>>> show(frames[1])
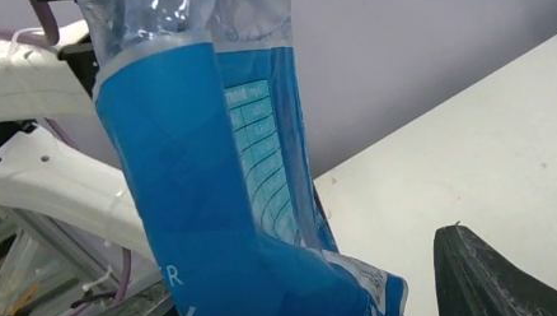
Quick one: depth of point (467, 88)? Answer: Roughly 75.1 cm.
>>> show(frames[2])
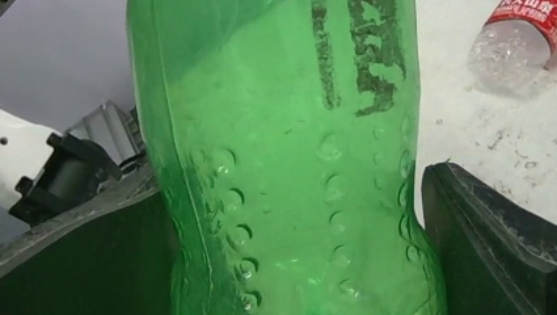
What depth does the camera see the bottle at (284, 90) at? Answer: Roughly 10.0 cm.
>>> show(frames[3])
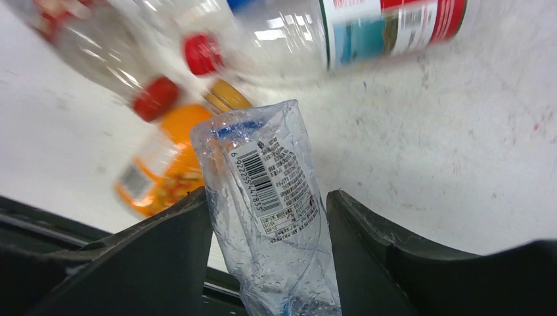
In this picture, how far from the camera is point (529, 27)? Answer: Roughly 23.0 cm.
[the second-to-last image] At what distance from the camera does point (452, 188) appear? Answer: Roughly 12.3 cm.
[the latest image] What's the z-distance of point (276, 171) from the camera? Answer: Roughly 11.3 cm.
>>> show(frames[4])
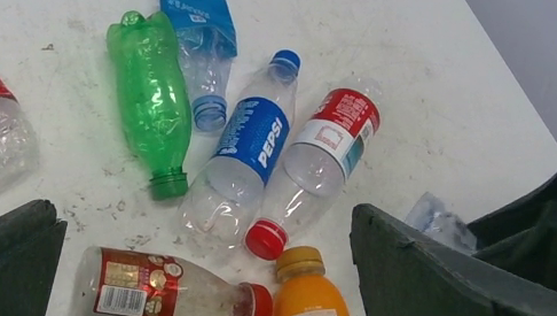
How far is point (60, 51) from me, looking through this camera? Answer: Roughly 42.9 cm.
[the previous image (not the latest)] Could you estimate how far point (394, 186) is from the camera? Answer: Roughly 25.5 cm.
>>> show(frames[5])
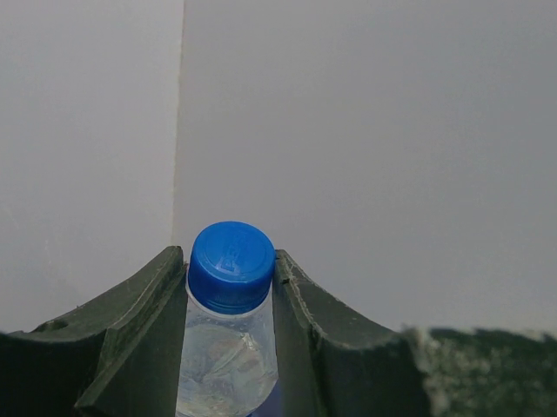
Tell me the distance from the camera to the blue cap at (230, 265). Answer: Roughly 12.3 cm.
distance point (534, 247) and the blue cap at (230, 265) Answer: Roughly 35.8 cm.
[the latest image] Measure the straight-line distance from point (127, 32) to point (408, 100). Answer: Roughly 26.9 cm.
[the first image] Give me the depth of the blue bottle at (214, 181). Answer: Roughly 8.1 cm.
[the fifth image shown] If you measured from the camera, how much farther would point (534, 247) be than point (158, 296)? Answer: Roughly 28.1 cm.
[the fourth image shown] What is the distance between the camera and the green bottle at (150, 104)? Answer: Roughly 39.7 cm.
